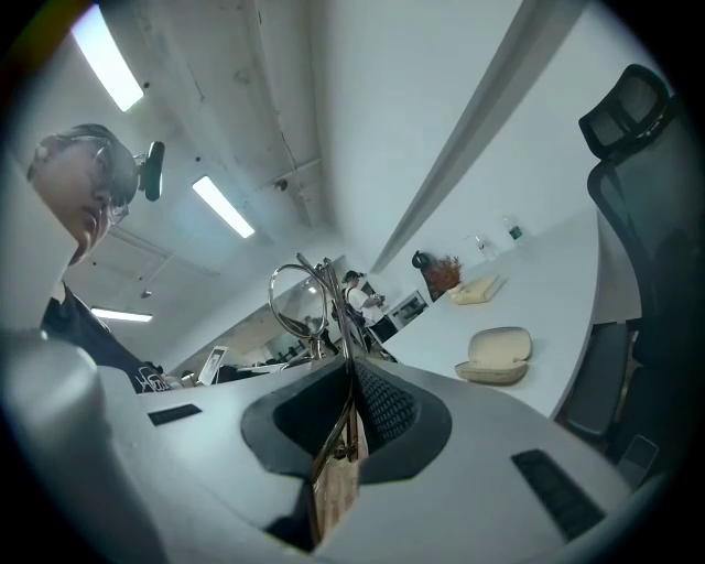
[INFO] case (x, y): <498, 355>
